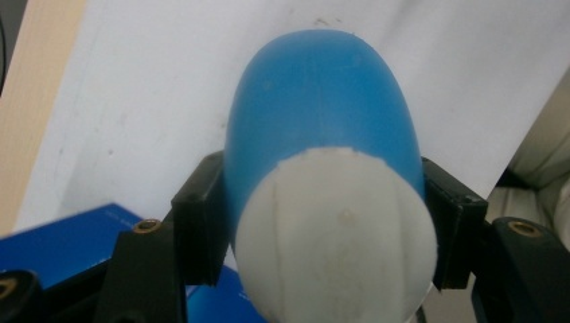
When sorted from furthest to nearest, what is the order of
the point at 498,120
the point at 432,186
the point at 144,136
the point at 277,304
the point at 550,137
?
the point at 550,137
the point at 144,136
the point at 498,120
the point at 432,186
the point at 277,304

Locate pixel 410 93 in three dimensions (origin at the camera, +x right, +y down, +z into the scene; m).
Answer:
(0.131, -0.071, 0.304)

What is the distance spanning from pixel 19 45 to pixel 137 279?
45.4 centimetres

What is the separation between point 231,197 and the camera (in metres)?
0.080

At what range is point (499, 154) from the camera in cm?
30.1

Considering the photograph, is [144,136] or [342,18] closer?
[342,18]

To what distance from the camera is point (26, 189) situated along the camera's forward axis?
38.0 centimetres

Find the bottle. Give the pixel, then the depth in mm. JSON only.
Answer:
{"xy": [323, 155], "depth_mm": 64}

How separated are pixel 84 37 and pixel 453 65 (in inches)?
16.37

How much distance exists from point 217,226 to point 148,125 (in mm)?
308

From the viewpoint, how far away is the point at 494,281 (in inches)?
2.63

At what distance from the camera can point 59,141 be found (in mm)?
364

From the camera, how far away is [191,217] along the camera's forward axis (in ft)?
0.238

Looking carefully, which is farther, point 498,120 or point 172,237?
point 498,120

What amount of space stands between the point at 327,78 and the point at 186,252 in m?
0.060

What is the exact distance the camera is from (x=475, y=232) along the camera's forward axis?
7.3 cm

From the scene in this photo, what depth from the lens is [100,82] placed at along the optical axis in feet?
1.139

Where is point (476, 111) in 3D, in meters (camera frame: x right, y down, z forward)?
(0.197, -0.052, 0.298)
